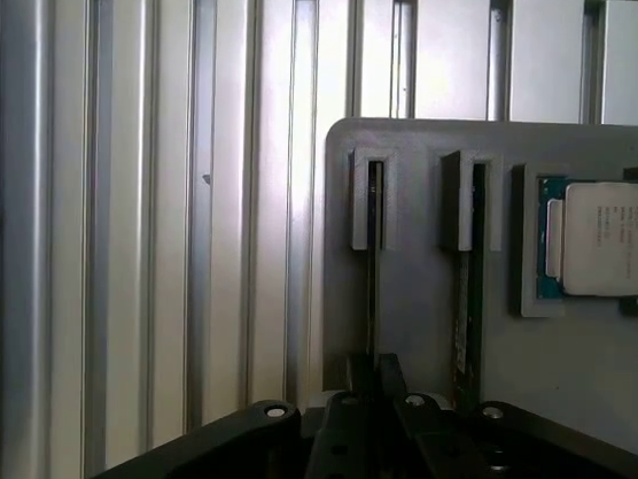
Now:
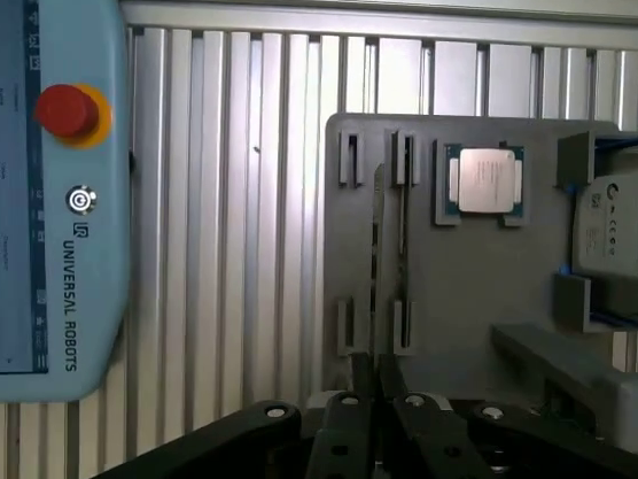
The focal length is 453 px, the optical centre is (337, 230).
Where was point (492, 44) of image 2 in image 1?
[610, 0]
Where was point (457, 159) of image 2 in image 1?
[560, 201]
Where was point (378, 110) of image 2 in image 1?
[415, 112]
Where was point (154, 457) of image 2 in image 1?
on the gripper
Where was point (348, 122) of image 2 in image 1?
[366, 135]
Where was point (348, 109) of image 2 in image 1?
[364, 110]
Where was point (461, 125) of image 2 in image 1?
[566, 141]
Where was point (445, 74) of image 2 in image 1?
[531, 50]
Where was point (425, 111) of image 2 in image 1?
[492, 112]
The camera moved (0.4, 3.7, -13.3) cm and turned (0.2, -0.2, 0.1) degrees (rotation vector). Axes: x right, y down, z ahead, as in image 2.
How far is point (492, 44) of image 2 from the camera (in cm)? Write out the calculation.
Match in image 1: (610, 0)
Lens distortion: small
Without the rotation = (610, 0) rotated by (-0.2, 0.2, -0.1) degrees = (611, 1)
Parallax in x = 611 - 492 = 119 px
Pixels from centre = 611 - 337 = 274 px
Depth = (focal length × move right - pixels from centre × move ahead) / parallax = (453 × 0.4 - 274 × (-13.3)) / 119 = (181.2 - (-3644.2)) / 119 = 3825.4 / 119 = 32.1 cm
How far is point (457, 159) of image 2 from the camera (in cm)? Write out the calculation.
Match in image 1: (560, 201)
Lens distortion: small
Without the rotation = (560, 201) rotated by (-0.2, 0.2, -0.1) degrees = (562, 202)
Parallax in x = 562 - 457 = 105 px
Pixels from centre = 562 - 337 = 225 px
Depth = (focal length × move right - pixels from centre × move ahead) / parallax = (453 × 0.4 - 225 × (-13.3)) / 105 = (181.2 - (-2992.5)) / 105 = 3173.7 / 105 = 30.2 cm
